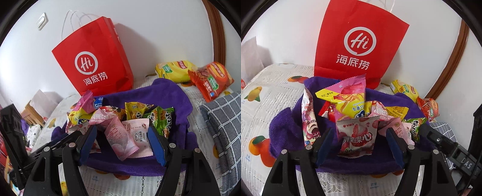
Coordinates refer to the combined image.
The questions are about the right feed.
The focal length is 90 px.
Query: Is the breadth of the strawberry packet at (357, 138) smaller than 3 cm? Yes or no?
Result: No
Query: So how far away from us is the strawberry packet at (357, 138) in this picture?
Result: Maybe 5 in.
